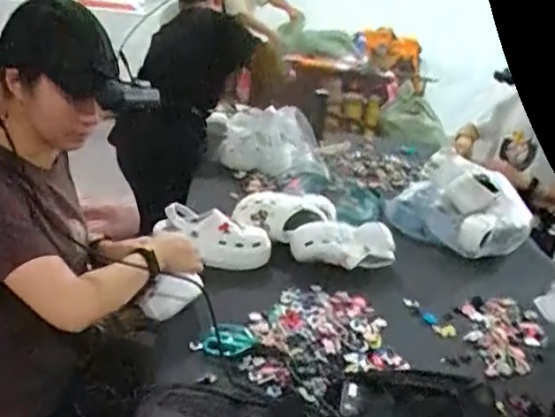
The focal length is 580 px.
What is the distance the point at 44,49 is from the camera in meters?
0.910

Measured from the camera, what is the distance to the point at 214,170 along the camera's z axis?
1.856 m

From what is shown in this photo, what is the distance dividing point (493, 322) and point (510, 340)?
0.204ft

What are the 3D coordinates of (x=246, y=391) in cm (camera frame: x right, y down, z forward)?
(-4.9, 28.4, 89.3)

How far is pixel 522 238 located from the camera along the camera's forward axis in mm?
1418

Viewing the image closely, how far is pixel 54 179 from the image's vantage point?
106.6 centimetres

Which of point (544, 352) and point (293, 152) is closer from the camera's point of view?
point (544, 352)

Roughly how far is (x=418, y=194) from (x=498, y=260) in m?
0.277

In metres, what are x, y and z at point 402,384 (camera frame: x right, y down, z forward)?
(0.189, 0.266, 0.870)

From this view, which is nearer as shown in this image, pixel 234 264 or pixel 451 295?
pixel 234 264

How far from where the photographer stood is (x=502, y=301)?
1.242 m

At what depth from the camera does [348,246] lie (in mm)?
1262

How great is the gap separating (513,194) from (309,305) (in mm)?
677

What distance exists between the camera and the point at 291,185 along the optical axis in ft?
5.046

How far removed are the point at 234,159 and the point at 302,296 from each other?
761mm

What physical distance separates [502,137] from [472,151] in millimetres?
110

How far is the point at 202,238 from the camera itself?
122.3 centimetres

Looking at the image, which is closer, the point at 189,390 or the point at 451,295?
the point at 189,390

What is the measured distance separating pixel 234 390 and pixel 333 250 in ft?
1.486

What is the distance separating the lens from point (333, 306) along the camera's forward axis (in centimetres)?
113.6

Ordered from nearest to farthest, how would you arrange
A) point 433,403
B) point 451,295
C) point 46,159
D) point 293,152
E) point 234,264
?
point 433,403
point 46,159
point 234,264
point 451,295
point 293,152

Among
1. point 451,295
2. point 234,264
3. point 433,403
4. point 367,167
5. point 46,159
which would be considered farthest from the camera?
point 367,167

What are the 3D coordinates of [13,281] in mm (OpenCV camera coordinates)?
(-374, 103, 818)
